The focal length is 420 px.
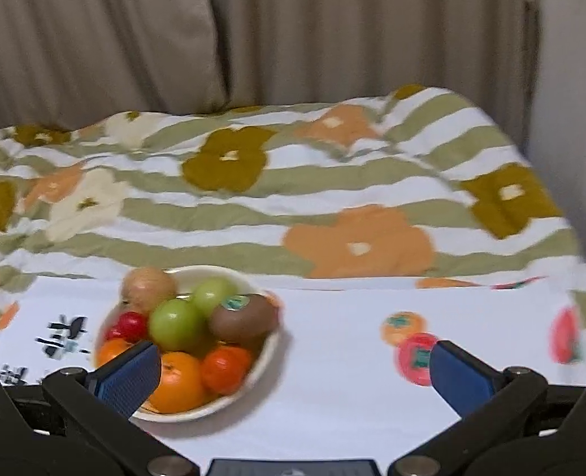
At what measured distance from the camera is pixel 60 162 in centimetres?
127.6

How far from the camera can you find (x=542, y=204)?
77.4cm

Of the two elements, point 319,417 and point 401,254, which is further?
point 401,254

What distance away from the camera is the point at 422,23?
120.6cm

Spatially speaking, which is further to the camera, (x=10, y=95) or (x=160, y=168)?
(x=10, y=95)

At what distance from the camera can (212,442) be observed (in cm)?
34.6

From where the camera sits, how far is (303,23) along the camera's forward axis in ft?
4.08

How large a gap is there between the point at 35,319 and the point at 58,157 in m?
1.02

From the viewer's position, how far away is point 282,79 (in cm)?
136.6

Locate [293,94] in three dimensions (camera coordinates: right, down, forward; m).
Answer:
(0.000, -0.498, 1.400)

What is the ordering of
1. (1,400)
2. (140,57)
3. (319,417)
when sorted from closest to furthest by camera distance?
(1,400) < (319,417) < (140,57)

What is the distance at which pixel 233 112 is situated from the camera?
135.5 cm

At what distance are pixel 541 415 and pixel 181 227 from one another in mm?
913

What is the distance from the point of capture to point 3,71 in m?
1.36

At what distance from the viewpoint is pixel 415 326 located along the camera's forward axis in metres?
0.43

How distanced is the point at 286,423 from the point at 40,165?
129.2cm

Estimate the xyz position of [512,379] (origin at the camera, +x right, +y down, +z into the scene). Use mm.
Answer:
(52, 34, 87)

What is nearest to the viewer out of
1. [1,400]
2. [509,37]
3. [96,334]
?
[1,400]

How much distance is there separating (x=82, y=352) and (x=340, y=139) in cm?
87.9

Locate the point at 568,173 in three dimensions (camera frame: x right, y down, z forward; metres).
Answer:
(0.820, -0.198, 1.054)

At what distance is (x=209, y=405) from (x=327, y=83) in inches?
48.90

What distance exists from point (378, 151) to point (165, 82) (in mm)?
771

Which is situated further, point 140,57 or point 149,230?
point 140,57
